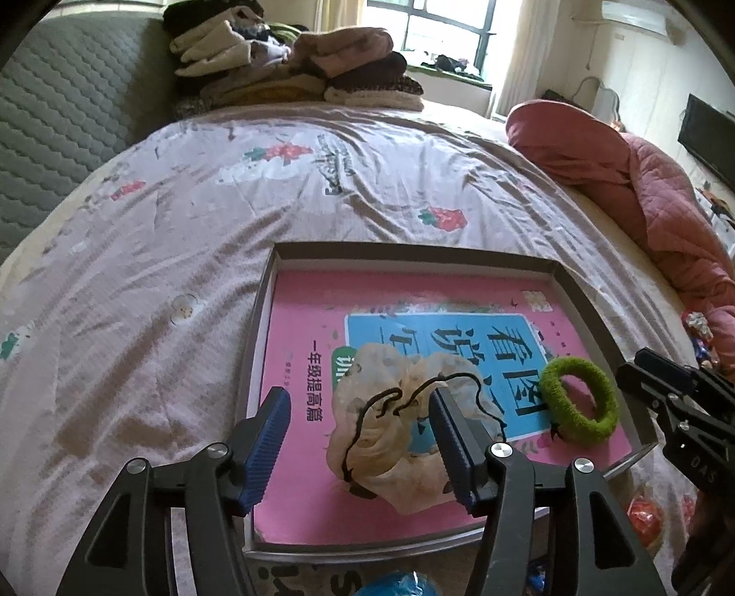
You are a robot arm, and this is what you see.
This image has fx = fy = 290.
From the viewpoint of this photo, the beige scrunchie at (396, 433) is 11.8 centimetres away.
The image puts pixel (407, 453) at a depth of 11.8 centimetres.
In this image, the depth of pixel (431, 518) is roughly 12.6 centimetres.
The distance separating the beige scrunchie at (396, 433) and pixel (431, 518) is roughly 6.7 centimetres.
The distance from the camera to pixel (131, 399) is 14.4 centimetres.
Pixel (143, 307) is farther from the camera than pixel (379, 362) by 6.3 centimetres.
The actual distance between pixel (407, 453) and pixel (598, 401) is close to 17.9 centimetres.
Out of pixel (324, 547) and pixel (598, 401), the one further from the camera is pixel (598, 401).
